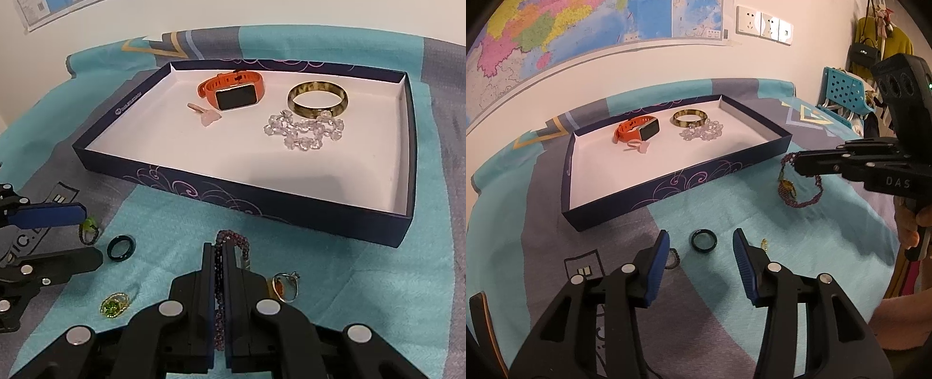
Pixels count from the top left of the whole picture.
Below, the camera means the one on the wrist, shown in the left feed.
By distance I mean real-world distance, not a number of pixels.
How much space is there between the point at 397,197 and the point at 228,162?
137mm

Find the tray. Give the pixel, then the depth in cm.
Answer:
(252, 205), 19.3 cm

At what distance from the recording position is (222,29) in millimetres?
386

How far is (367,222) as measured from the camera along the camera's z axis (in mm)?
156

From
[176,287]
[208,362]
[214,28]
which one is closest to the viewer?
[208,362]

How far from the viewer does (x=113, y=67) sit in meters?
0.504

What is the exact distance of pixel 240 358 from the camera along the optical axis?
0.066 meters

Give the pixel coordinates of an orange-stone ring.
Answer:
(283, 286)

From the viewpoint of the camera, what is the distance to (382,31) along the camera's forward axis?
295 mm

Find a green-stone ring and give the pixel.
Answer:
(88, 228)

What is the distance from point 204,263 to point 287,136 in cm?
17.5

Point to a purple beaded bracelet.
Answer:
(235, 238)

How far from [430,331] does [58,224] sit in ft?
0.818

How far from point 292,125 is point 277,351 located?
0.728 feet

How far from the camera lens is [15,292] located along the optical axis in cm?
11.6

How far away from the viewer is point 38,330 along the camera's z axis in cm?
16.1

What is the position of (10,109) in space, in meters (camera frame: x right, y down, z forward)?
(-0.958, -0.341, 0.963)

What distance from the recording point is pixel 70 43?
0.544 m

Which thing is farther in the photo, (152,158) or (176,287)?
(152,158)

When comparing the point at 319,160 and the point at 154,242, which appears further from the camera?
the point at 319,160

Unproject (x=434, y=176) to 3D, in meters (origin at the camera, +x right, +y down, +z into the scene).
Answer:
(0.158, -0.008, 0.190)
